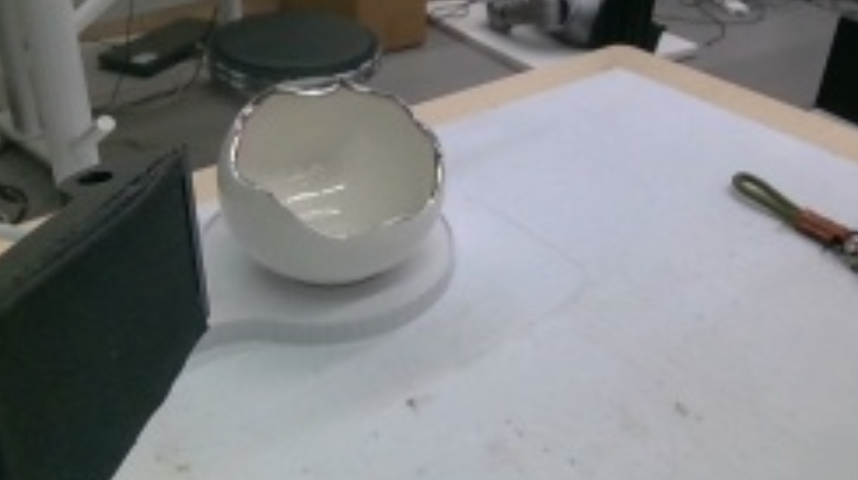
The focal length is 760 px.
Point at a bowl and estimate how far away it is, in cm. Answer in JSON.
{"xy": [330, 155], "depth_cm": 50.5}
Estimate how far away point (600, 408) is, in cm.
41.2
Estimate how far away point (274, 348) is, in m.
0.436
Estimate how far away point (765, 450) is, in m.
0.394
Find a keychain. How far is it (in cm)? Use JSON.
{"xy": [849, 243], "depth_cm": 55.0}
